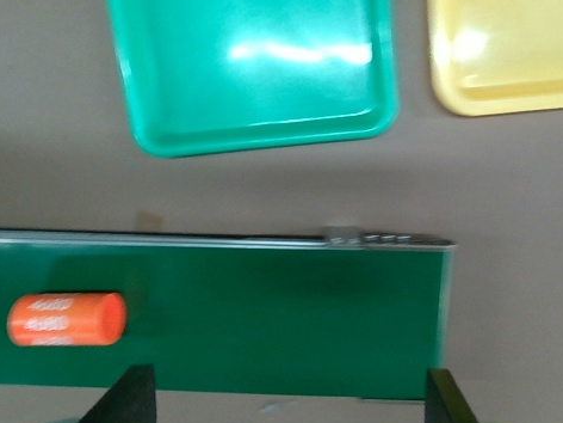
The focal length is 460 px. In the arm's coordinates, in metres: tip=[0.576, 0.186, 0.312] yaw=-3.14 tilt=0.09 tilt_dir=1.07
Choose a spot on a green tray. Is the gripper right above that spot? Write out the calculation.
Green tray: at (336, 314)
Spot straight below the gripper: (324, 210)
Offset right in the picture ≈ 0.013 m
Offset up in the picture ≈ -0.086 m
Picture right, in the arm's axes = (cos(yaw), sin(yaw)) = (cos(-3.14), sin(-3.14)) = (-1.000, -0.002)
Picture up, in the arm's axes = (-sin(yaw), cos(yaw)) = (0.002, -1.000)
Move = offset right × picture right + offset up × picture up = 0.013 × (-1.000, -0.002) + (-0.086) × (0.002, -1.000) = (-0.013, 0.086) m
New position = tip + move = (0.576, 0.186) + (-0.013, 0.086) = (0.563, 0.272) m
Length of the move = √((-0.013)² + 0.086²) = 0.087 m
Lined up (within 0.02 m)? 0.087 ≥ 0.02, so no
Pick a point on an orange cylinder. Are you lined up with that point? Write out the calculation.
Orange cylinder: at (90, 318)
Spot straight below the gripper: (324, 210)
Offset right in the picture ≈ -0.198 m
Offset up in the picture ≈ -0.074 m
Picture right, in the arm's axes = (cos(yaw), sin(yaw)) = (cos(-3.14), sin(-3.14)) = (-1.000, -0.002)
Picture up, in the arm's axes = (-sin(yaw), cos(yaw)) = (0.002, -1.000)
Move = offset right × picture right + offset up × picture up = -0.198 × (-1.000, -0.002) + (-0.074) × (0.002, -1.000) = (0.198, 0.074) m
New position = tip + move = (0.576, 0.186) + (0.198, 0.074) = (0.774, 0.260) m
Length of the move = √(0.198² + 0.074²) = 0.211 m
Lined up (within 0.02 m)? 0.211 ≥ 0.02, so no
